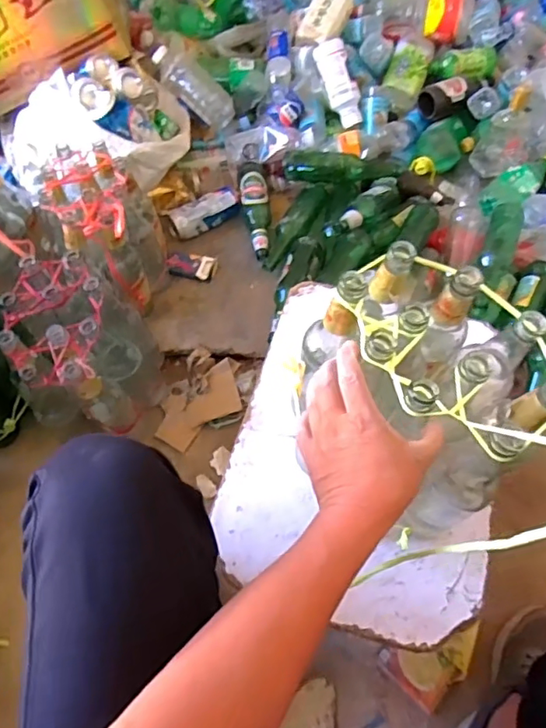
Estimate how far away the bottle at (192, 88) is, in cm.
123.3
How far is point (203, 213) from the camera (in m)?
1.19
